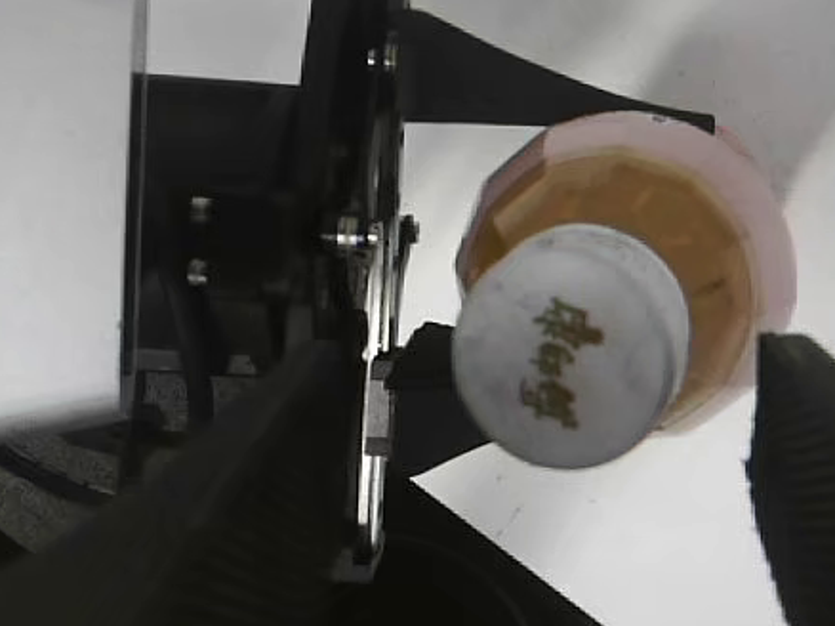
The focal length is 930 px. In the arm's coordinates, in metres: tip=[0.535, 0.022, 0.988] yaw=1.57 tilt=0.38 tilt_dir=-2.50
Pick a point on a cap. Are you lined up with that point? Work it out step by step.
Cap: pixel (572, 344)
Going straight down, the gripper lands at: (553, 405)
Error right in the image ~ 0.003 m
Error up in the image ~ 0.008 m
Image right, in the arm's axes = (cos(yaw), sin(yaw)) = (cos(1.57), sin(1.57)) = (0.001, 1.000)
Image up, in the arm's axes = (-sin(yaw), cos(yaw)) = (-1.000, 0.001)
Move = error right * image right + error up * image up = 0.003 * (0.001, 1.000) + 0.008 * (-1.000, 0.001) = (-0.008, 0.003) m
Goal = tip + move = (0.535, 0.022) + (-0.008, 0.003) = (0.527, 0.025) m
Length of the move = sqrt((-0.008)**2 + 0.003**2) = 0.009 m
Lined up (within 0.02 m)? 0.009 < 0.02, so yes
